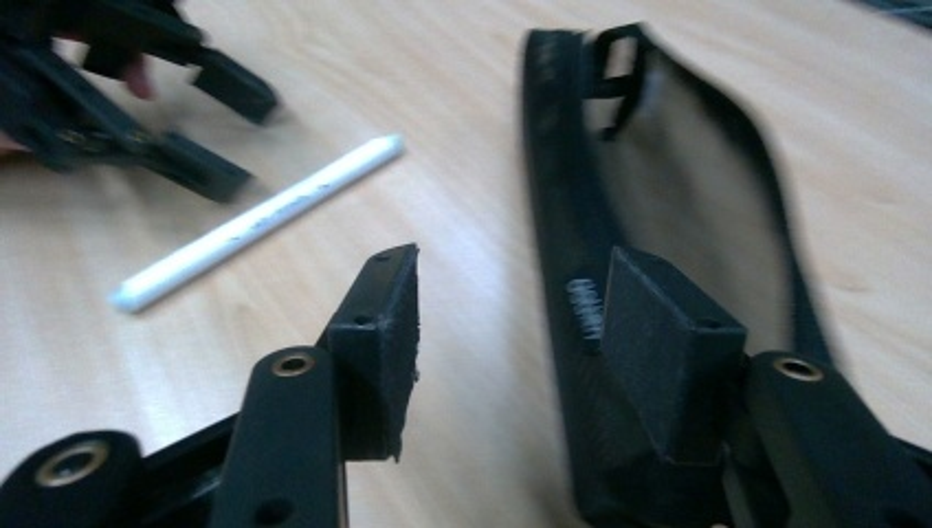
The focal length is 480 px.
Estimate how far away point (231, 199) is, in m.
0.235
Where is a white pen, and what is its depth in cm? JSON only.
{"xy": [146, 287], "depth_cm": 20.2}
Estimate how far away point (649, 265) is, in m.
0.091
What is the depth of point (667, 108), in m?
0.226
